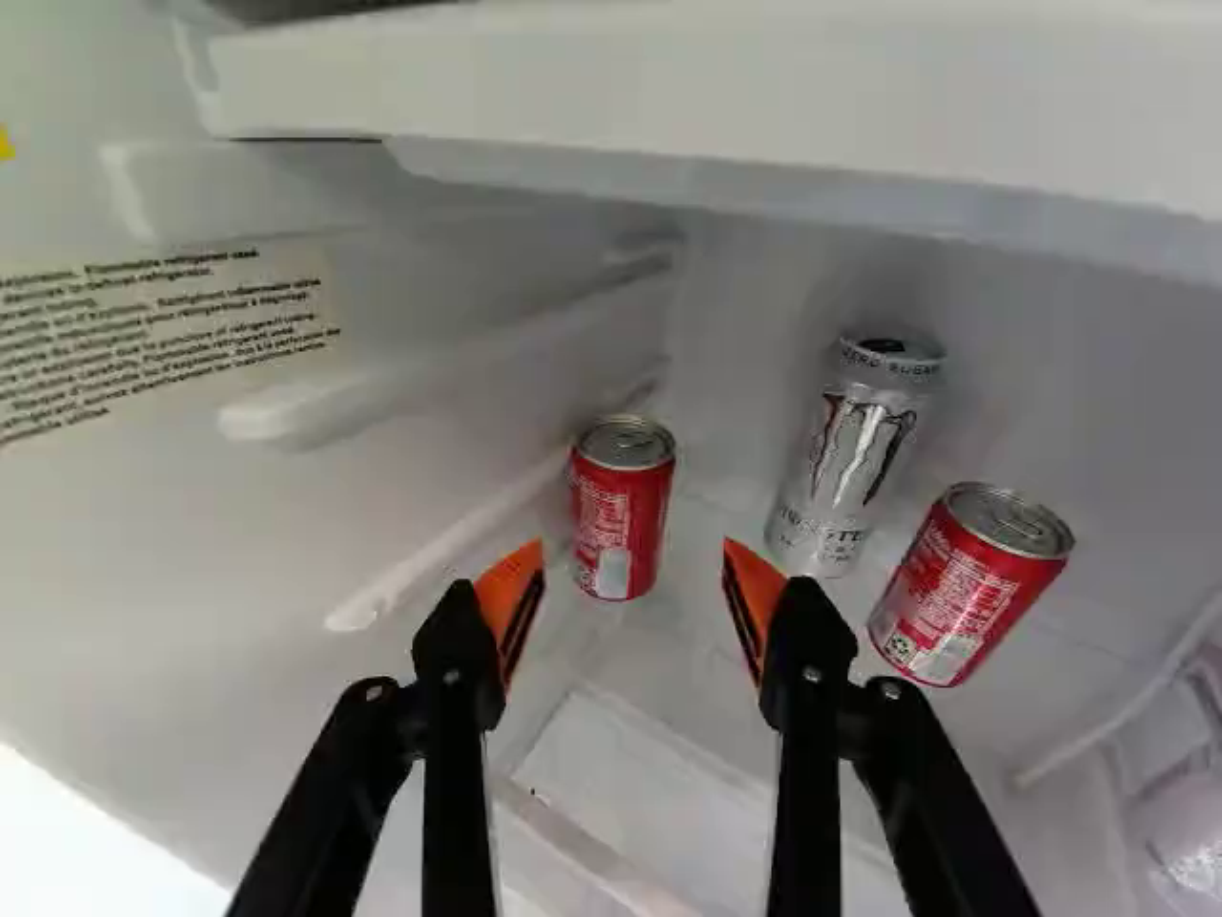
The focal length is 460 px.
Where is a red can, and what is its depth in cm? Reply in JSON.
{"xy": [625, 522], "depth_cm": 24.3}
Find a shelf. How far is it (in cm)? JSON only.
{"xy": [764, 125], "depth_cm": 5.1}
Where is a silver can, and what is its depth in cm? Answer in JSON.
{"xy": [841, 465], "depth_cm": 25.6}
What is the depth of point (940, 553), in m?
0.220
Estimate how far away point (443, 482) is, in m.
0.193
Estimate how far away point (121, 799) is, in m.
0.125
